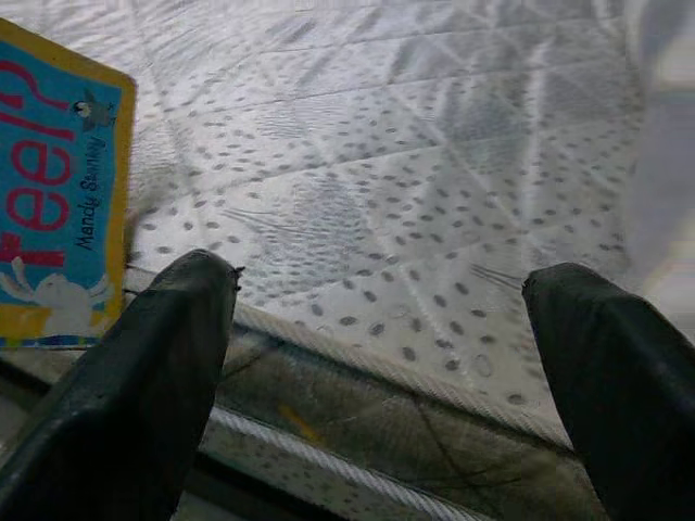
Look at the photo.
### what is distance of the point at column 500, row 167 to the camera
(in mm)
The depth of the point at column 500, row 167 is 334 mm.

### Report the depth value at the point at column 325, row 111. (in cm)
The point at column 325, row 111 sits 36.9 cm from the camera.

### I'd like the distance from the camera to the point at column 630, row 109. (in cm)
The z-distance from the camera to the point at column 630, row 109 is 41.5 cm.

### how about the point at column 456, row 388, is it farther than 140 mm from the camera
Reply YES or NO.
YES

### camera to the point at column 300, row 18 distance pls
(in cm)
Relative to the camera, the point at column 300, row 18 sits at a depth of 51.1 cm.

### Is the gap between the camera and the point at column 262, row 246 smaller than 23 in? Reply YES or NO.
YES

